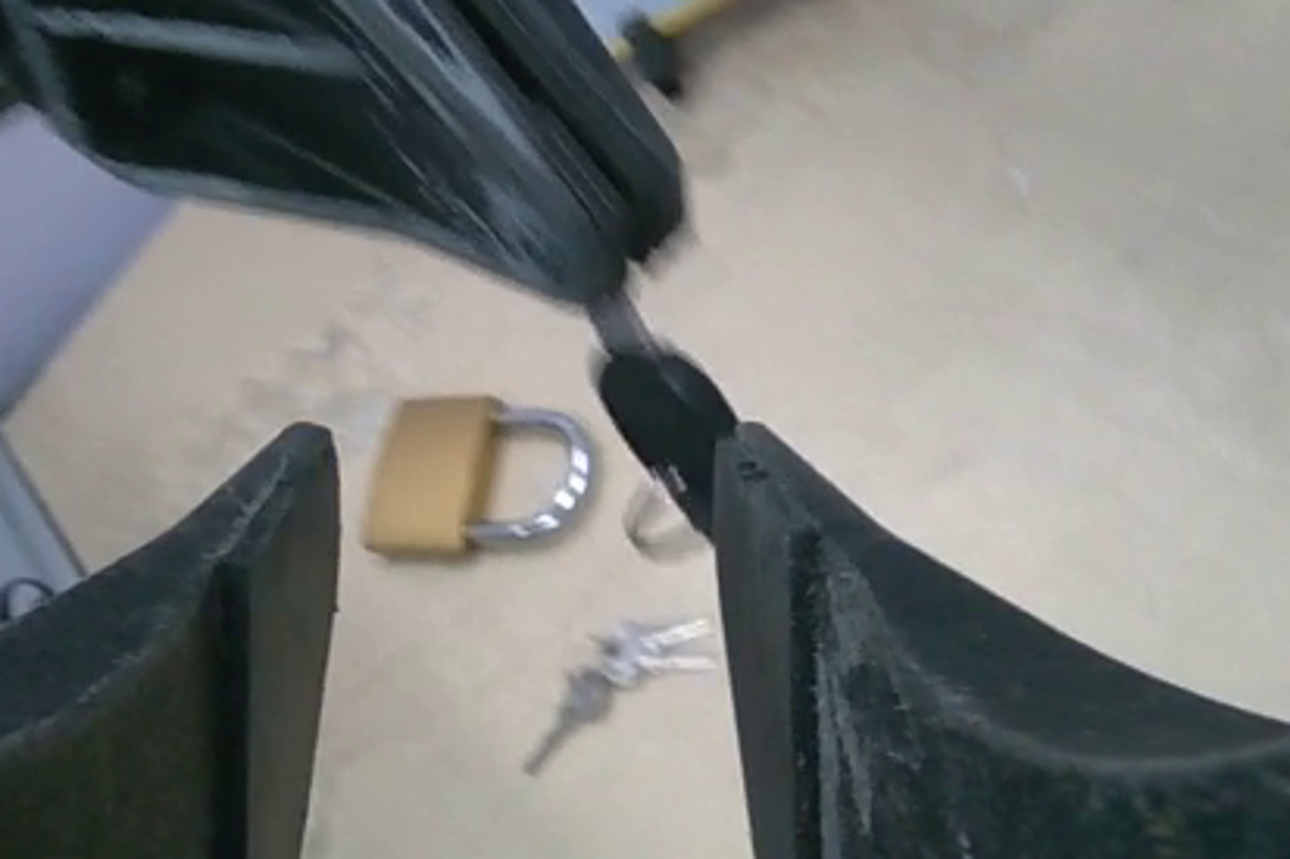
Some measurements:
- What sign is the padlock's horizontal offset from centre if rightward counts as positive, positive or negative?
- negative
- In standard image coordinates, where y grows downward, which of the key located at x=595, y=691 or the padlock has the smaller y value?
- the padlock
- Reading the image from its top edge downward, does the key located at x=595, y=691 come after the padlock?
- yes
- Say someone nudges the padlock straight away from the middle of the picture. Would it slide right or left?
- left
